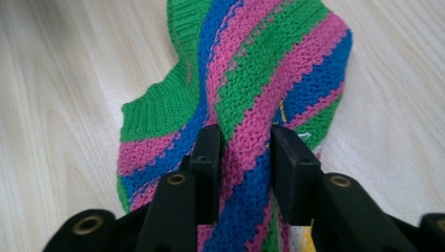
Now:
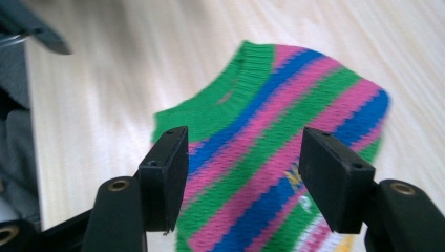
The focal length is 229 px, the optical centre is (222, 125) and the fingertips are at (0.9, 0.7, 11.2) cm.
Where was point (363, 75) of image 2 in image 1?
[331, 8]
